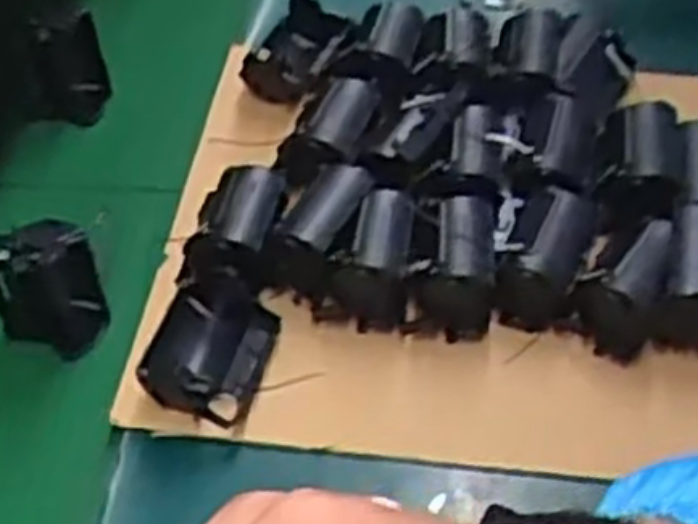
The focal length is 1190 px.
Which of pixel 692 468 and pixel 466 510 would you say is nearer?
pixel 692 468

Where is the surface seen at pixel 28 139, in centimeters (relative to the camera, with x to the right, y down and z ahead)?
(-20.1, -7.7, 75.0)

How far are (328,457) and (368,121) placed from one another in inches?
7.87

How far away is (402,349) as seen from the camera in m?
0.601

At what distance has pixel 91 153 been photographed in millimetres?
737

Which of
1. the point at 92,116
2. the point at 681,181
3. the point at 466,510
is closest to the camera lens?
the point at 466,510

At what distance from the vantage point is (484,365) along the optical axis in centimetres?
59.4

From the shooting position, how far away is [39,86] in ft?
2.491

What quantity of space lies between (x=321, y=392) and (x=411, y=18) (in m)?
0.247

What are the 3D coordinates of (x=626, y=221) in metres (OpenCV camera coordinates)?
(0.142, -0.021, 0.614)

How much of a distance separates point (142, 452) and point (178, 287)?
93 mm

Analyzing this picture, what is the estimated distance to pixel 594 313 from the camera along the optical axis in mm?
582

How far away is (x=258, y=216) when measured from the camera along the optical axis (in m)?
0.605

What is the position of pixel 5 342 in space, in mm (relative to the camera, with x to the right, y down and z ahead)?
(-183, 43, 631)

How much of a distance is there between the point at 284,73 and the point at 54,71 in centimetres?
16.0

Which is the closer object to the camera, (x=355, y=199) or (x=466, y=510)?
(x=466, y=510)

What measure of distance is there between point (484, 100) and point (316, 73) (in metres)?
0.109

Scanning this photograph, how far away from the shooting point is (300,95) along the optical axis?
0.714 metres

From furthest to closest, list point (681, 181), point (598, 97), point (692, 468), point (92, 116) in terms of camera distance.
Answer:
point (92, 116), point (598, 97), point (681, 181), point (692, 468)

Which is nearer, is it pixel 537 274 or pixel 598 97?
pixel 537 274

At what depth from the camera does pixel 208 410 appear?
57.3 centimetres

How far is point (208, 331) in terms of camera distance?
61.1 cm

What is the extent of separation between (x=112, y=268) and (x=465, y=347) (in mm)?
196
